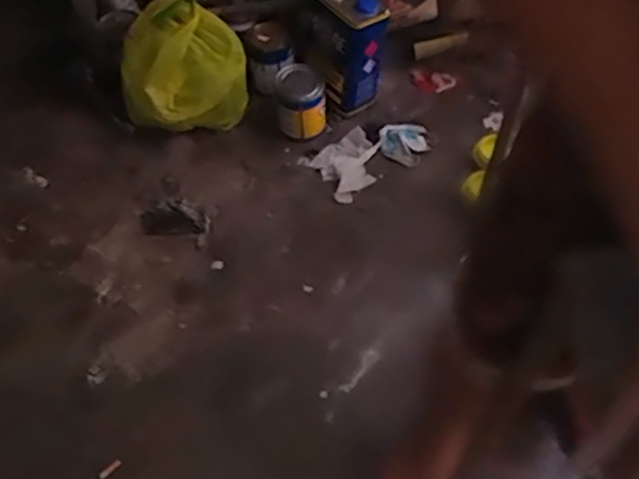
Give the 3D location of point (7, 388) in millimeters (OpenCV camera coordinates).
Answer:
(-520, 249, 1184)

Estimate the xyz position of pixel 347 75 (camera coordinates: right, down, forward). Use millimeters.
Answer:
(59, -341, 1421)

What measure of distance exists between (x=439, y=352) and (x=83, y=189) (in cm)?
78.6

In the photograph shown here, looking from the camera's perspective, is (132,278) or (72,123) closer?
(132,278)

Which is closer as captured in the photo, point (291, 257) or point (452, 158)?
point (291, 257)

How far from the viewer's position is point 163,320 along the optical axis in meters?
1.255

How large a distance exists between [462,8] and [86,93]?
2.917 ft

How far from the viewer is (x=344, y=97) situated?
1.483 m

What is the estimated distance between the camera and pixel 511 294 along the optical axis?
58.5 centimetres

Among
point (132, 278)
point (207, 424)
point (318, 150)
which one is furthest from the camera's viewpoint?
point (318, 150)

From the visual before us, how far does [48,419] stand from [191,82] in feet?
2.217

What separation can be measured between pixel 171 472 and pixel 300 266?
421 millimetres

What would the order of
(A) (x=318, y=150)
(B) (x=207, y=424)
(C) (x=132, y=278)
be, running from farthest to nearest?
(A) (x=318, y=150), (C) (x=132, y=278), (B) (x=207, y=424)

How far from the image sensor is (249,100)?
1496 mm

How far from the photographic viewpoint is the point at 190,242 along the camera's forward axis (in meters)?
1.339

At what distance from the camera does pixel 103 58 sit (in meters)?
1.508

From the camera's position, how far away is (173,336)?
48.83 inches

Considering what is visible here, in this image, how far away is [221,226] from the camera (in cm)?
135.7

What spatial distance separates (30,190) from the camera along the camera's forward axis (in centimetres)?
144.5

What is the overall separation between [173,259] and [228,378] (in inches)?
10.50

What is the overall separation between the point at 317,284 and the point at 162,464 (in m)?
0.399

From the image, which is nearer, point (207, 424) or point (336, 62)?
point (207, 424)

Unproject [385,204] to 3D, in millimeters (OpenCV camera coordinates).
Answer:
(132, -70, 1372)
